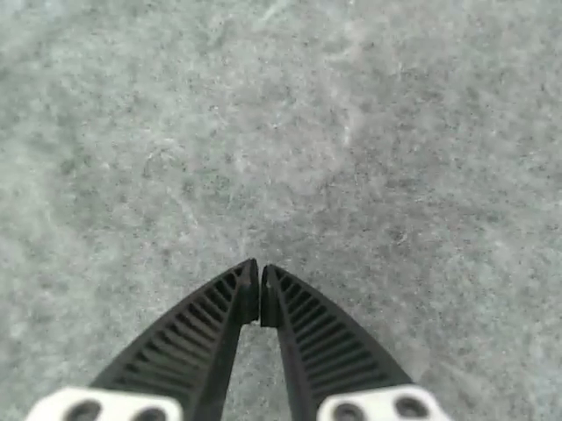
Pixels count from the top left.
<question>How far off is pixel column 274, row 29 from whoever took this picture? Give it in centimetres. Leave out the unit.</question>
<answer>16.7</answer>
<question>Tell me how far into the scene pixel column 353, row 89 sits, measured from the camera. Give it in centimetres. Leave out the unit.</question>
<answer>16.3</answer>
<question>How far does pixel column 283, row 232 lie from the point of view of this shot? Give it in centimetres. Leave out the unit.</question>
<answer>15.0</answer>
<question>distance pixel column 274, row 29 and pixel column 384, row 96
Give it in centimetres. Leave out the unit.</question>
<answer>5.4</answer>
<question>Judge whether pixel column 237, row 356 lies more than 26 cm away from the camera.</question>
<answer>No</answer>
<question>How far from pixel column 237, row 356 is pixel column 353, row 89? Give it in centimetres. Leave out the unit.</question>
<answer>11.3</answer>
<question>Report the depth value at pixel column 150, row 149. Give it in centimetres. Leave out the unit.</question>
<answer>15.4</answer>
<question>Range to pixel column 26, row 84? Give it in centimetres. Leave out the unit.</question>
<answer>15.5</answer>
